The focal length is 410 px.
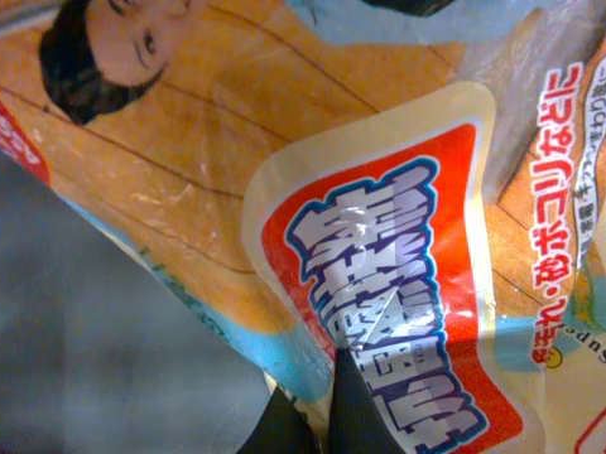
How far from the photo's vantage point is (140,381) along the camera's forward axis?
109mm

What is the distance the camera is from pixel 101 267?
4.01 inches

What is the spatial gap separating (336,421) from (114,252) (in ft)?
0.22

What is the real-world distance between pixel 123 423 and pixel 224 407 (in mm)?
26

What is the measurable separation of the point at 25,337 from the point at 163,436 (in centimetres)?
4.4

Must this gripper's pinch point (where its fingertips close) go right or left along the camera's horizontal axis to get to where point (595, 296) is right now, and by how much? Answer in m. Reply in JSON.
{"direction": "right", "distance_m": 0.082}

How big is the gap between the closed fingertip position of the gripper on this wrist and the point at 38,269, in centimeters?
7.1

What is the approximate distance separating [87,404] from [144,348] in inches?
0.83

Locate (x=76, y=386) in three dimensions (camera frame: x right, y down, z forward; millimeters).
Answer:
(-58, 41, 107)

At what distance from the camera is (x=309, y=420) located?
69mm

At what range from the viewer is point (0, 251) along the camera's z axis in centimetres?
9.8

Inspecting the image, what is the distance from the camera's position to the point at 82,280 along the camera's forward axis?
0.334 ft

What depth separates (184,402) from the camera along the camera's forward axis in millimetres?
112

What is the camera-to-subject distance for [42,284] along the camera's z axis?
101 mm

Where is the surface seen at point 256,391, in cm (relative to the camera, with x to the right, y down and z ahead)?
(-1.3, 4.5, 11.4)

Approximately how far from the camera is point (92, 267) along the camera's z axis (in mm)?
102

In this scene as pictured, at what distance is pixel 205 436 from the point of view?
115 mm

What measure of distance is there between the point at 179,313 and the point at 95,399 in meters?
0.03

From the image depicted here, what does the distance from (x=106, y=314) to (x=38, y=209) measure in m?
0.03

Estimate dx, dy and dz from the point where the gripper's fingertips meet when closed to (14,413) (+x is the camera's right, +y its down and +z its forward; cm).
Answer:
(-7.7, 1.3, 1.1)

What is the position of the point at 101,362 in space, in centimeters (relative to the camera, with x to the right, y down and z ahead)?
(-5.1, 3.5, 10.7)
